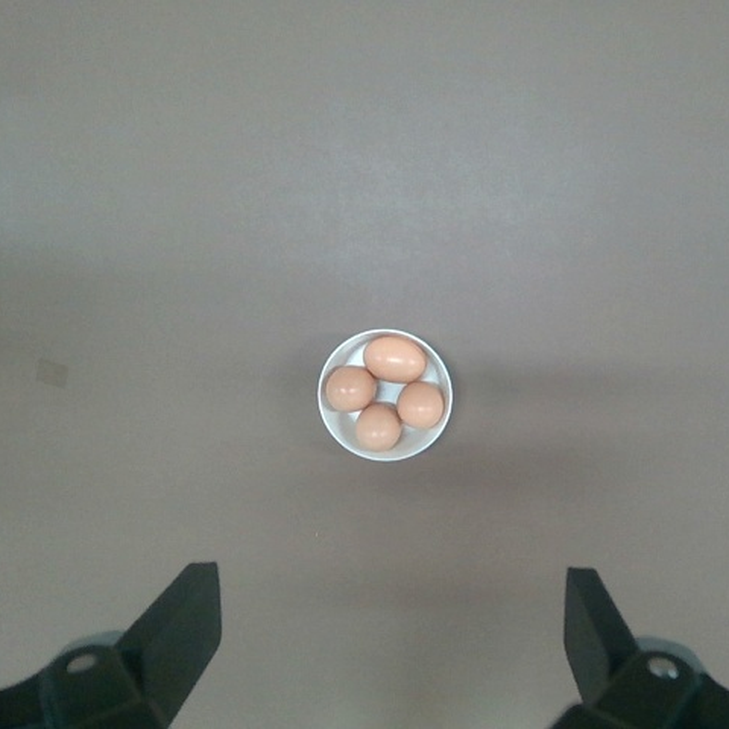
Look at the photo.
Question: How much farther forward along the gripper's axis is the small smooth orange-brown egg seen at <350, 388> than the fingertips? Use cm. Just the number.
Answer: 36

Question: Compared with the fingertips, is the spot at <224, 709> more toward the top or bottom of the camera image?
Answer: Bottom

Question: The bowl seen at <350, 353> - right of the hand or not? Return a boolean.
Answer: False

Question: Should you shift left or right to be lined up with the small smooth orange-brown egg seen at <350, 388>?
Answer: left

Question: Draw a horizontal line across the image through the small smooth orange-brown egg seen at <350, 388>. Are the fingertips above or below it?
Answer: Below

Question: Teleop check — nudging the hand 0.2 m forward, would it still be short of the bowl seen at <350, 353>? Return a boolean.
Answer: True

